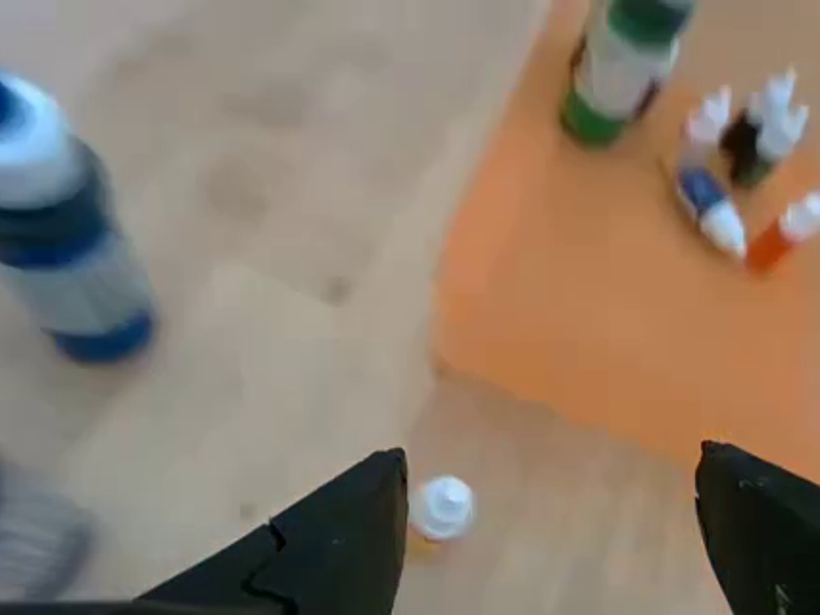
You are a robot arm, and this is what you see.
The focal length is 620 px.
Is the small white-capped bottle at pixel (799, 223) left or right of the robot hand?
right
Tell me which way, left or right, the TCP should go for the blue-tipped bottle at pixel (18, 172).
left
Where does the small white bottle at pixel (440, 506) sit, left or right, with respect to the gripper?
left
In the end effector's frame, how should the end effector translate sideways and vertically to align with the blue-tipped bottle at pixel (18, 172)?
11.4 cm left, then 4.6 cm up
